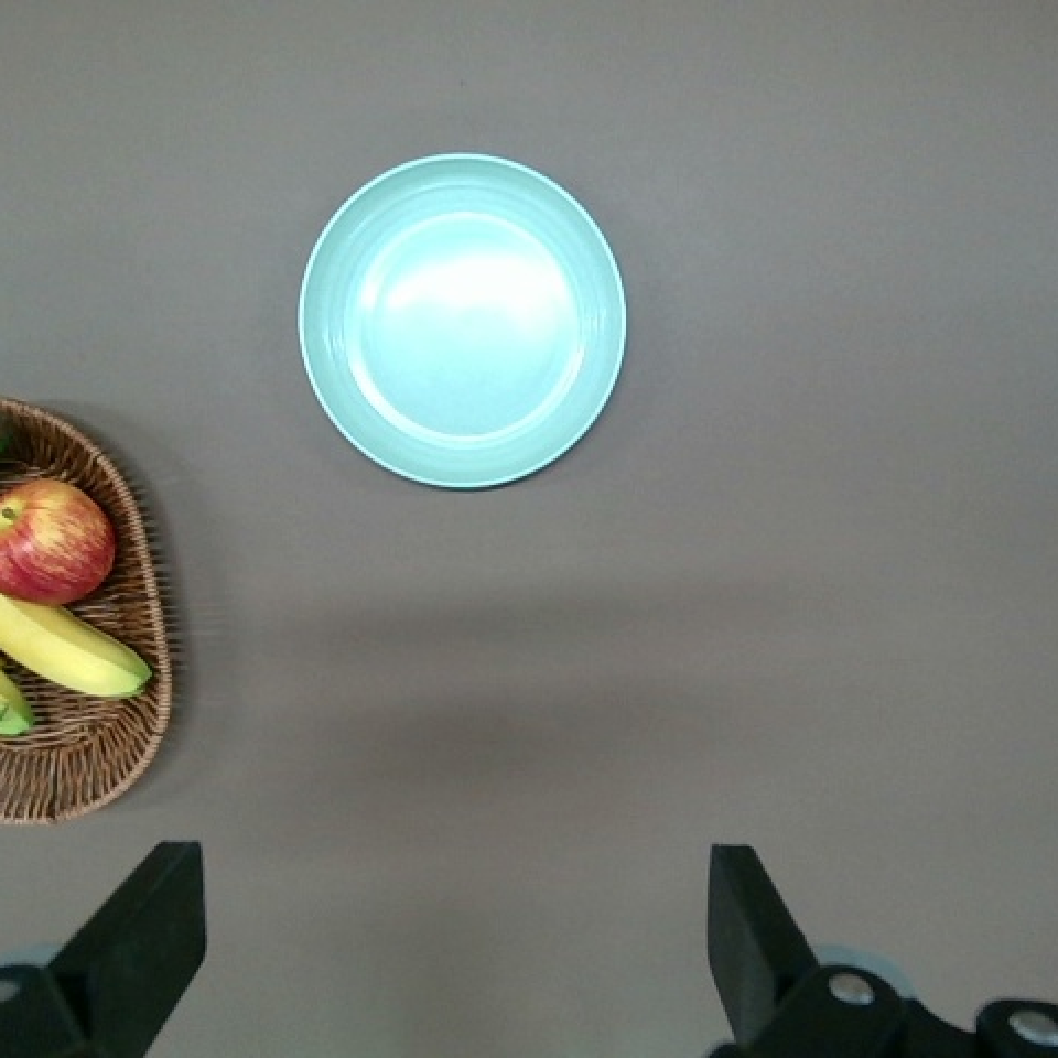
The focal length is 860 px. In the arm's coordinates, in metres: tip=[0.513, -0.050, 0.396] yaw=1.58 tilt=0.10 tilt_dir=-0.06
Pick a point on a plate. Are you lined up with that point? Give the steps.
Plate: pixel (459, 287)
Spot straight below the gripper: (501, 520)
Error right in the image: about -0.023 m
Error up in the image: about 0.147 m
Image right, in the arm's axes = (cos(yaw), sin(yaw)) = (cos(1.58), sin(1.58)) = (-0.009, 1.000)
Image up, in the arm's axes = (-sin(yaw), cos(yaw)) = (-1.000, -0.009)
Move = error right * image right + error up * image up = -0.023 * (-0.009, 1.000) + 0.147 * (-1.000, -0.009) = (-0.147, -0.024) m
New position = tip + move = (0.513, -0.050) + (-0.147, -0.024) = (0.366, -0.074) m
Distance to move = sqrt((-0.147)^2 + (-0.024)^2) = 0.149 m
Lined up (within 0.02 m)? 0.149 >= 0.02, so no
